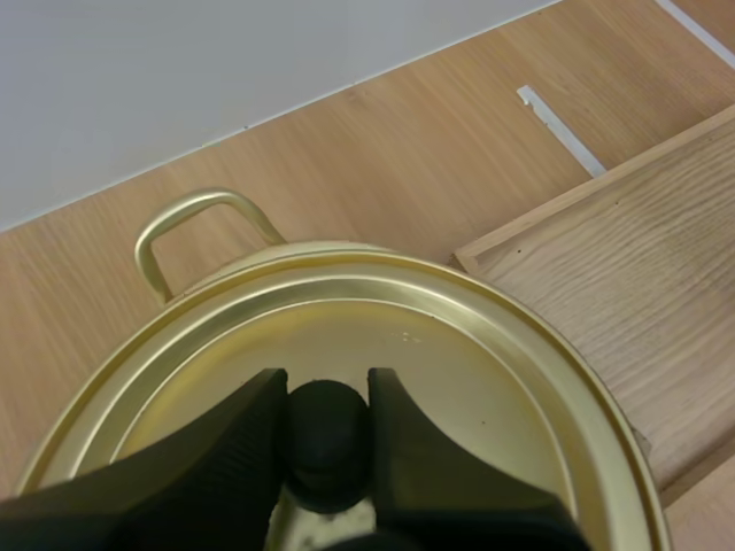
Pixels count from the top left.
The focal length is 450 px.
Operator: How far off is the point at (82,230) from whoever took this picture?
Robot: around 10.4 inches
Operator: Which is farther out, the point at (708,56) or the lid at (459,346)?
Robot: the point at (708,56)
Operator: What's the distance from my viewpoint to the point at (381,319)?
Robot: around 6.5 inches
Operator: I'd like the distance from the camera to the point at (93,436).
Robot: around 5.6 inches
Operator: please estimate depth for the point at (450,57)
Robot: around 13.1 inches
Operator: In the actual world, the point at (635,471) is how far from the lid at (459,346)?
Robot: around 2.7 inches
Operator: Order the point at (635,471) and the point at (1,245) by distance to the camera: which is closest?
Robot: the point at (635,471)
Operator: Find the distance between the point at (708,56) and the point at (381,319).
Robot: around 14.3 inches
